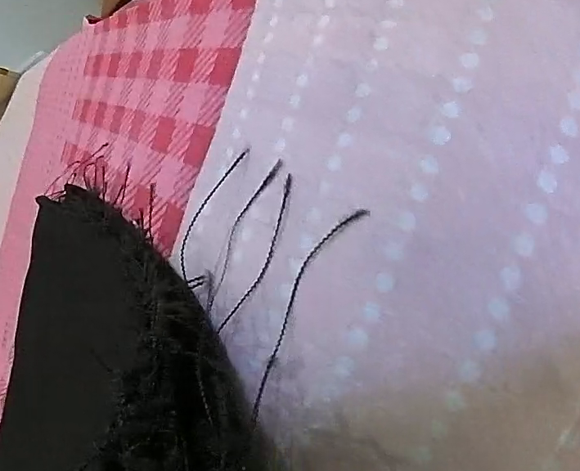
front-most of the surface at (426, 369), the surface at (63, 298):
the surface at (426, 369)
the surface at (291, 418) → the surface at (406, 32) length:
83 millimeters
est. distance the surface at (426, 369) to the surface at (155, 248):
96 millimeters
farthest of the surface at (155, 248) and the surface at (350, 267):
the surface at (155, 248)
